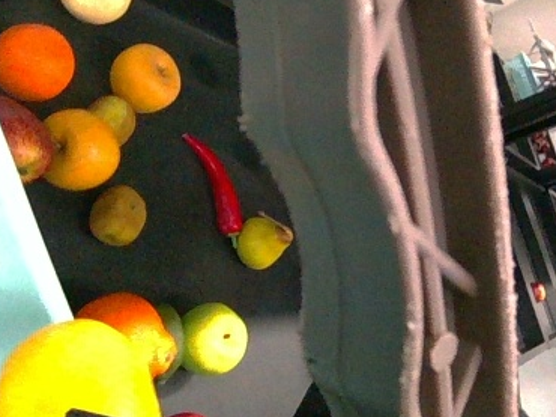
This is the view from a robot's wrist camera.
**Based on this photo, what's the distance between pixel <41, 389> and pixel <63, 155>?
A. 0.433 m B. 0.819 m C. 1.550 m**
A

**Based on this photo, what's the distance between pixel <108, 303> and pixel <487, 157>?
A. 0.540 m B. 0.882 m**
A

**Based on this photo, what's the distance between pixel <33, 322> and pixel <157, 125>?
A. 0.281 m B. 0.140 m C. 0.564 m**
C

